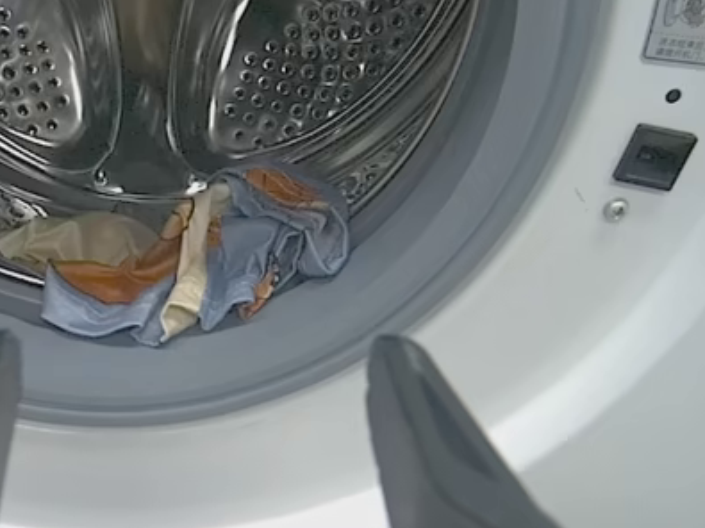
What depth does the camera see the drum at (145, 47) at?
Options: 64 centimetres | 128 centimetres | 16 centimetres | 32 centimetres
64 centimetres
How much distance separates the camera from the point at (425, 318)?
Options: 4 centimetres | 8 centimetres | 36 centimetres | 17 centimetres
36 centimetres
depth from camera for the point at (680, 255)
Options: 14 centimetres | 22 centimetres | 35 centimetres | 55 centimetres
35 centimetres
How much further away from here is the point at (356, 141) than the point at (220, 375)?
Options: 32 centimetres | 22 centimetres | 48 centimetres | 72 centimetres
32 centimetres
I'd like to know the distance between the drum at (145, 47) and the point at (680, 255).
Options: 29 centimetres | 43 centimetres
43 centimetres
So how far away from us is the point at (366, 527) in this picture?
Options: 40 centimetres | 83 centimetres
40 centimetres
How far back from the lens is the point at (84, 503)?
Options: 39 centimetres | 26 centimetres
39 centimetres
